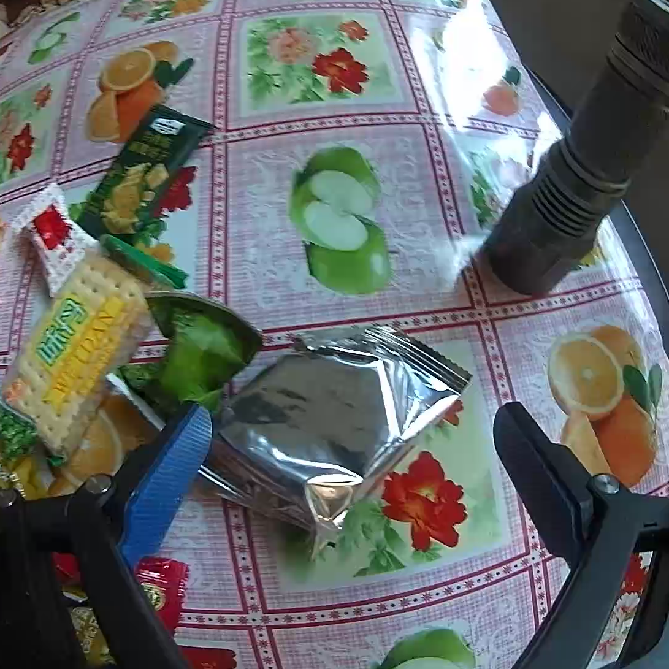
the silver foil bag seen at (316, 431), width
No need to be exact. Reply in plain English.
Approximately 6 centimeters.
Give me the depth of the silver foil bag seen at (316, 431). No need to be exact. Reply in plain English.
12 centimeters or so.
